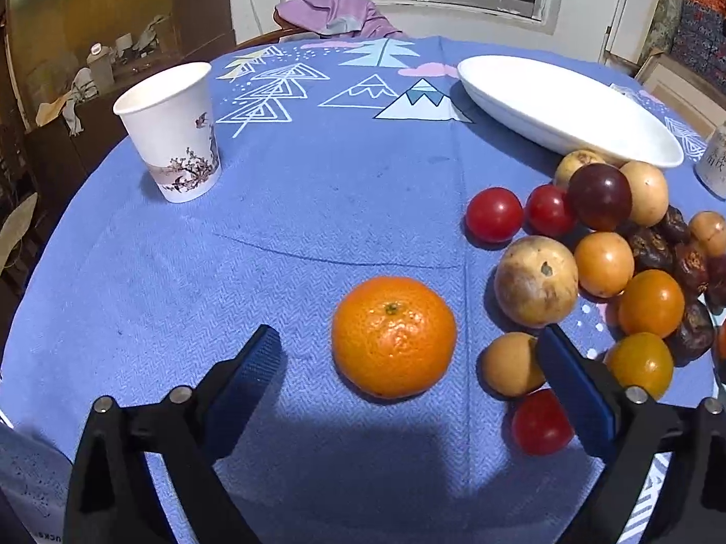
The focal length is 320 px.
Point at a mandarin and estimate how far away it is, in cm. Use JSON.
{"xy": [394, 336], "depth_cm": 10.0}
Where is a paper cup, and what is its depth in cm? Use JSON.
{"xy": [172, 130], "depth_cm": 14.5}
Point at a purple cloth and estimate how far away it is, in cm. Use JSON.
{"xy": [334, 14], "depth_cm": 80.9}
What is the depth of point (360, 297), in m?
0.110
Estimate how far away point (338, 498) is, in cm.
8.8
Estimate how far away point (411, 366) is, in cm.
9.8
